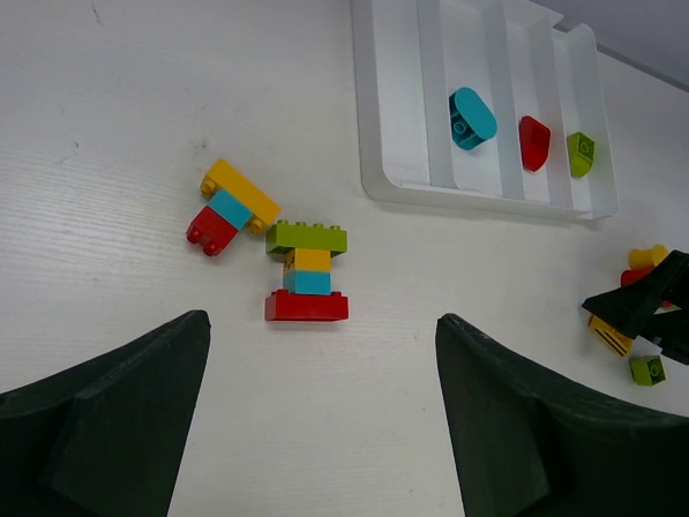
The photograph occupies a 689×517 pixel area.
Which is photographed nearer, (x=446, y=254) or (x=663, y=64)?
(x=446, y=254)

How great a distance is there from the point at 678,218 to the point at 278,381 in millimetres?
654

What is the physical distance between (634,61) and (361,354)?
66.4cm

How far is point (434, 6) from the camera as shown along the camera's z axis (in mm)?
500

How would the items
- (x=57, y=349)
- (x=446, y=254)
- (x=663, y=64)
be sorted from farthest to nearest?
(x=663, y=64)
(x=446, y=254)
(x=57, y=349)

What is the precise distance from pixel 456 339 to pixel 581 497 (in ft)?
0.20

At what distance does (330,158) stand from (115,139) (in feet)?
0.61

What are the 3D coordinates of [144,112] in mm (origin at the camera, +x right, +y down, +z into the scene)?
(-162, -118, 363)

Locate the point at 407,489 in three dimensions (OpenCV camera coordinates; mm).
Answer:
(57, 209, 401)

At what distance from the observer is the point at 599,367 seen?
0.54 metres

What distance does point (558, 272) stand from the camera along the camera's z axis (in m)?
0.54

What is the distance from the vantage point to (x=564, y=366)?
51.6 cm

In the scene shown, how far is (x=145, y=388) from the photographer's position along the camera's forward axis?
0.327 ft

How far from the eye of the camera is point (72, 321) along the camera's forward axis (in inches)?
12.33

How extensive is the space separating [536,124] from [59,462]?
0.57 m

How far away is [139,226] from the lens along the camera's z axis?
34.5 cm

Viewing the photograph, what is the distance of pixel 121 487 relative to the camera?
0.290ft

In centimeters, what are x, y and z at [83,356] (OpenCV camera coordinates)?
(-18.5, 6.9, 31.2)

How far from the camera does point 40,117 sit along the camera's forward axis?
330 mm

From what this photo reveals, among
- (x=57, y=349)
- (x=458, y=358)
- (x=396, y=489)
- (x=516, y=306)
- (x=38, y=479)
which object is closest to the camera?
(x=38, y=479)

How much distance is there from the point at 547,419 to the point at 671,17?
0.79 meters

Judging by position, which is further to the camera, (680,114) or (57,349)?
(680,114)
